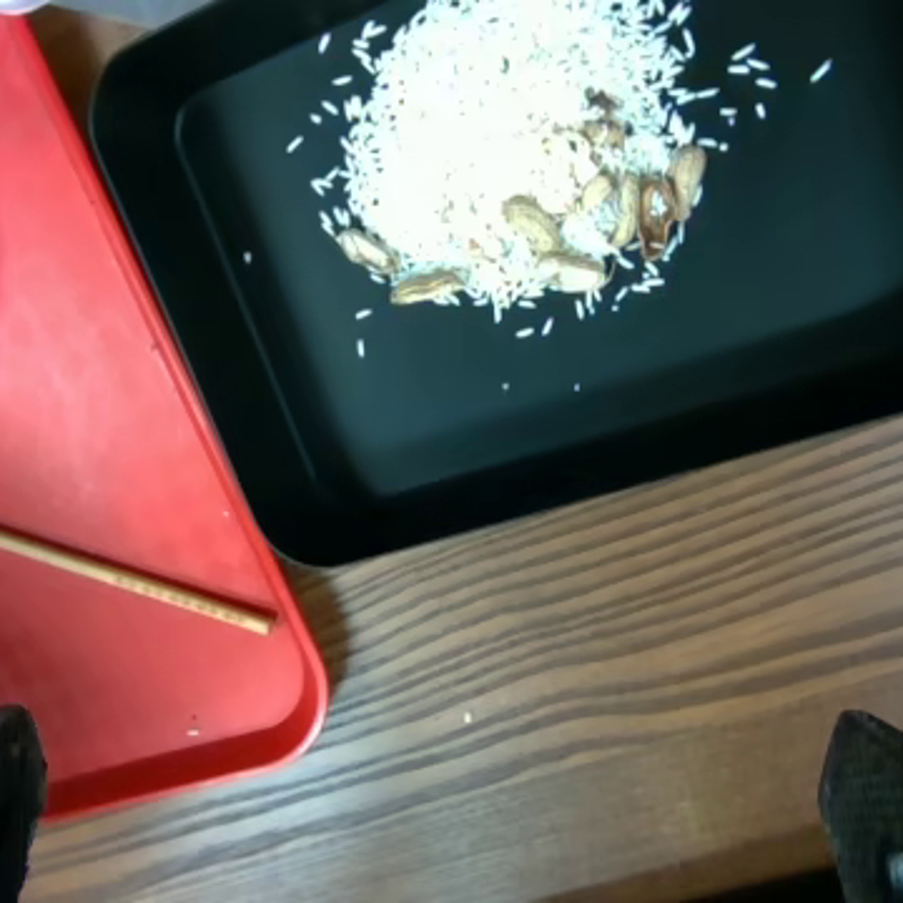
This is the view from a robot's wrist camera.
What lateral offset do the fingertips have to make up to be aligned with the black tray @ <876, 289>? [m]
0.147 metres right.
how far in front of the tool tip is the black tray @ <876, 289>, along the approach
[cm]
Roughly 19.8 centimetres ahead of the tips.
